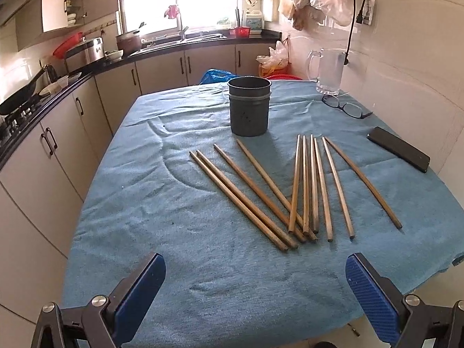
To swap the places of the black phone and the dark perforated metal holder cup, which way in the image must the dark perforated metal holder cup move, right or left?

right

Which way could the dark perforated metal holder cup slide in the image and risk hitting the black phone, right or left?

right

